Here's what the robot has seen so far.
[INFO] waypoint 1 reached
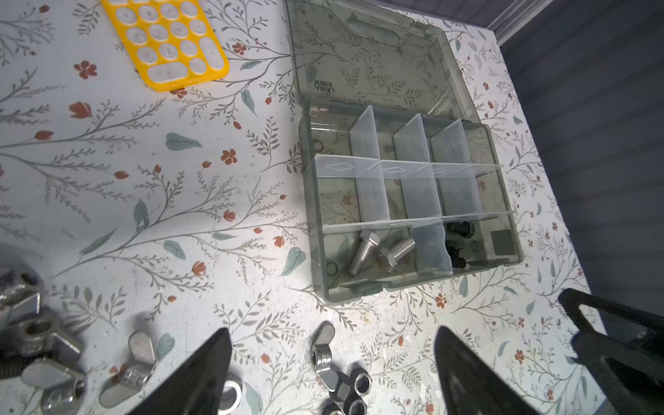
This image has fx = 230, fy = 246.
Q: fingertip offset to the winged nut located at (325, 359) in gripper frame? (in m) left: 0.005, down: 0.137, forward: 0.080
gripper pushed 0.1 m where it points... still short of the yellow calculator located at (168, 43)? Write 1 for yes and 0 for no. 1
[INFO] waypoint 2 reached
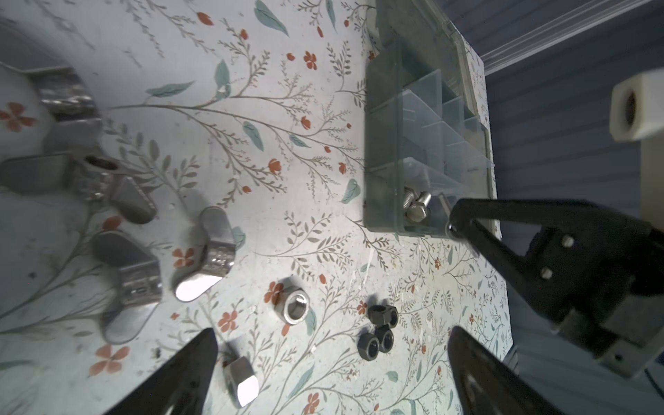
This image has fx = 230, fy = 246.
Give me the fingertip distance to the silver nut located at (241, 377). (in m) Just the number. 0.083
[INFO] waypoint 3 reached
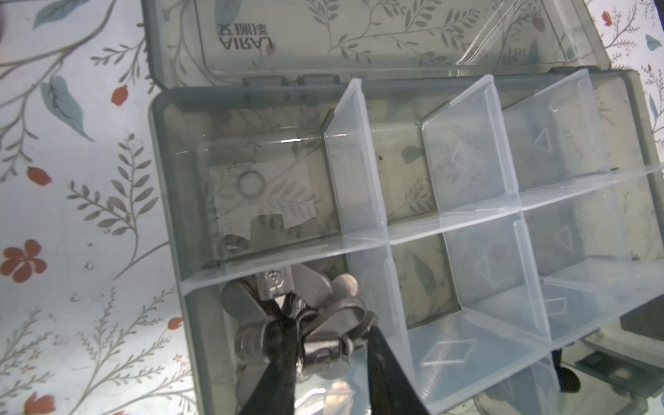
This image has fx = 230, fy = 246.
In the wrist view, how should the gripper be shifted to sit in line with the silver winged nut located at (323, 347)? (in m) left: 0.003, down: 0.001
